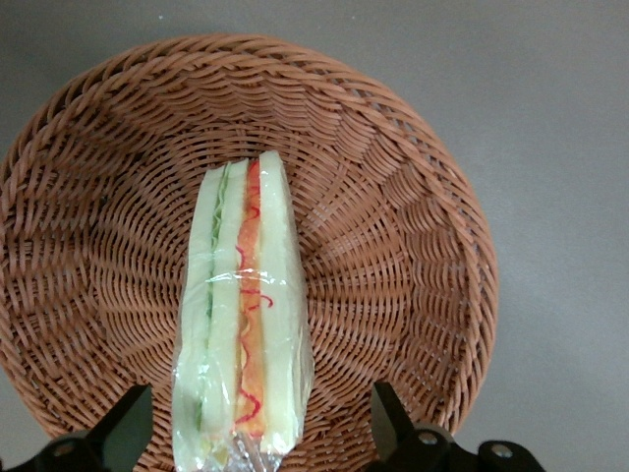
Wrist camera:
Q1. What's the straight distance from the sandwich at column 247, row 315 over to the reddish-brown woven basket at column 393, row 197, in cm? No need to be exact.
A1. ~11 centimeters.

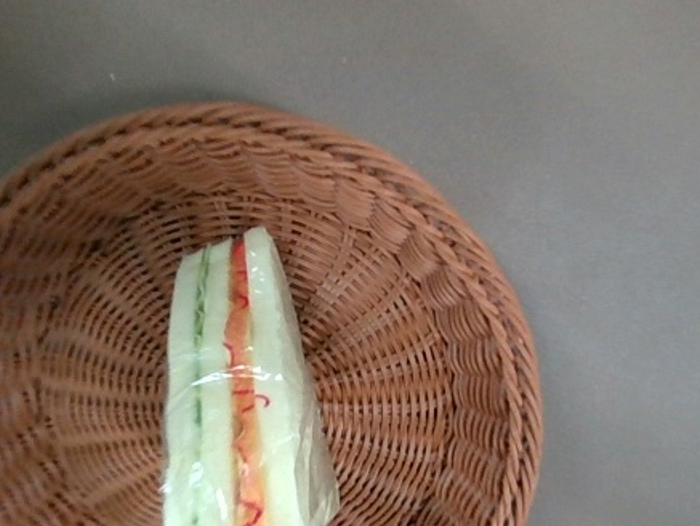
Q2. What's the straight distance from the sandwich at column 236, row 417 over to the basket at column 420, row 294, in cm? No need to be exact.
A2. ~12 centimeters.

